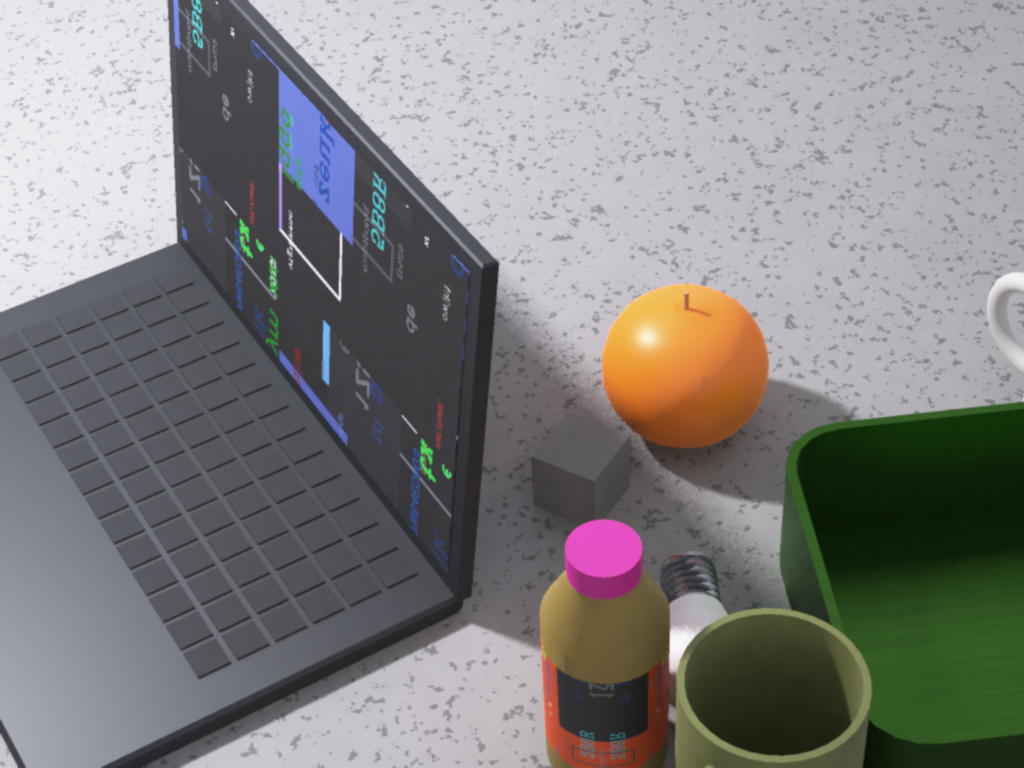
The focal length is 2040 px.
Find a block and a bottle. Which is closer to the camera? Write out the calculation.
Block: at (580, 470), depth ≈ 95.2 cm
Bottle: at (605, 654), depth ≈ 79.9 cm
Depths: 79.9 < 95.2
Closer: bottle
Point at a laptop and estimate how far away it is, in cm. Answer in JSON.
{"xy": [239, 423], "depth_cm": 101.5}
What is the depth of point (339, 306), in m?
0.947
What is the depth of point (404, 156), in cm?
118.9
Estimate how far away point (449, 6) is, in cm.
130.2
